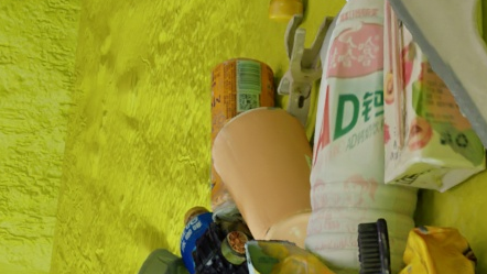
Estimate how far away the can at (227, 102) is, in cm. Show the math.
Endpoints: (235, 58), (235, 216)
Actual size ~ 14.1 cm
Apparent size = 216 - 58 = 158 px
Focal length ~ 1010 px
Depth = focal length * actual size / apparent size = 1010 * 14.1 / 158 = 90.1 cm
